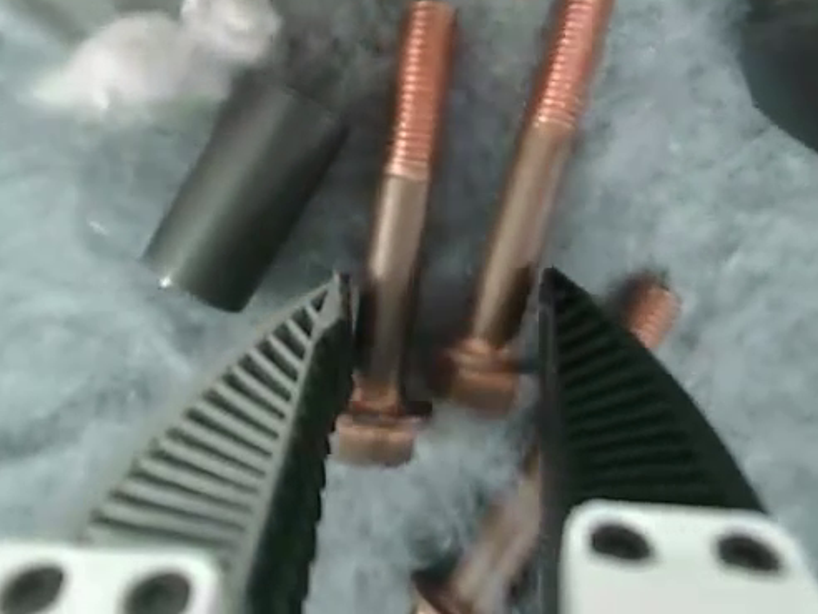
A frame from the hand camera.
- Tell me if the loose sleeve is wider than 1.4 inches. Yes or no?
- no
